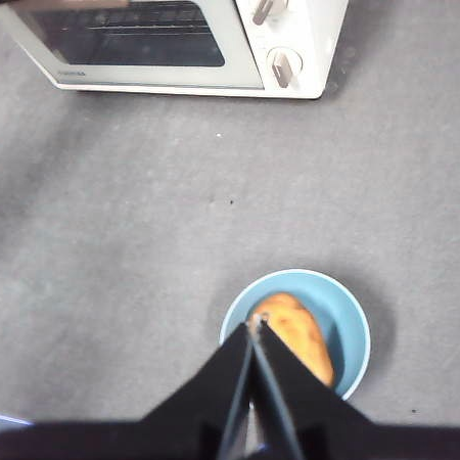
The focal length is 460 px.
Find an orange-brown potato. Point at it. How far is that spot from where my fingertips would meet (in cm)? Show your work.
Where the fingertips would meet: at (256, 332), depth ≈ 13.4 cm
Orange-brown potato: at (292, 322), depth ≈ 37.2 cm
Forward = object depth - fingertip depth = 37.2 - 13.4 = 23.8 cm
Right of the fingertips ≈ 2.9 cm
Down from the fingertips ≈ 3.8 cm
Straight-line distance = sqrt(forward^2 + right^2 + down^2) = sqrt(23.8^2 + 2.9^2 + 3.8^2) = 24.3 cm
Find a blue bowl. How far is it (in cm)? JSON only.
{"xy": [335, 309], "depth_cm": 40.1}
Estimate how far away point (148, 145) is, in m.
0.570
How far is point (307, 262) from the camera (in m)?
0.455
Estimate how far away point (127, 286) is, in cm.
49.3
